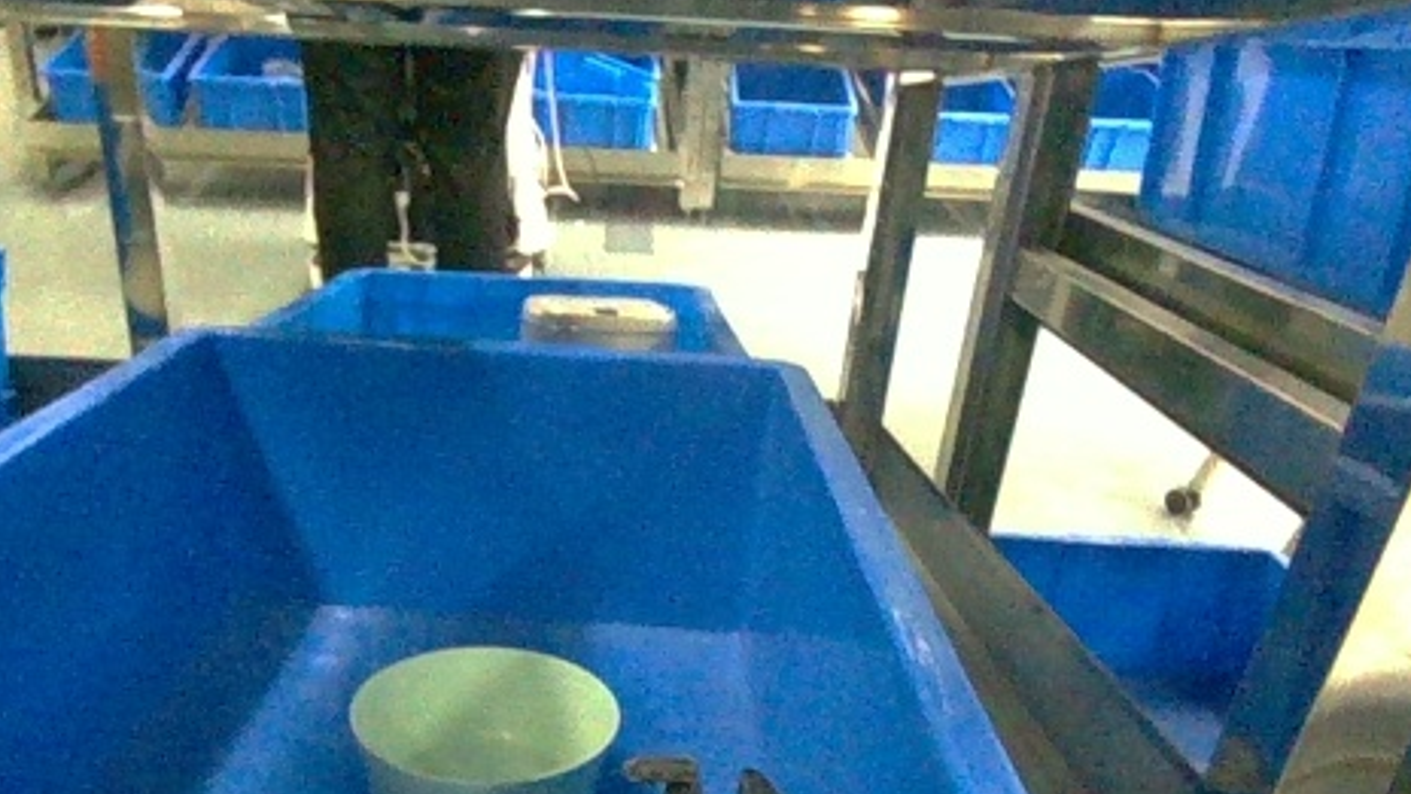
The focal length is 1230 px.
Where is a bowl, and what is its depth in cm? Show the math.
Position in the image: (481, 743)
Endpoints: (360, 745), (606, 745)
Size in pixels = 606 − 360 = 246 px
Physical size ≈ 11.2 cm
Depth = focal length × physical size ÷ size in pixels = 1230 × 11.2 ÷ 246 = 56.0 cm
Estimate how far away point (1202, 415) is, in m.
0.710
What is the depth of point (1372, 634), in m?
0.381
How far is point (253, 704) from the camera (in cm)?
64.0
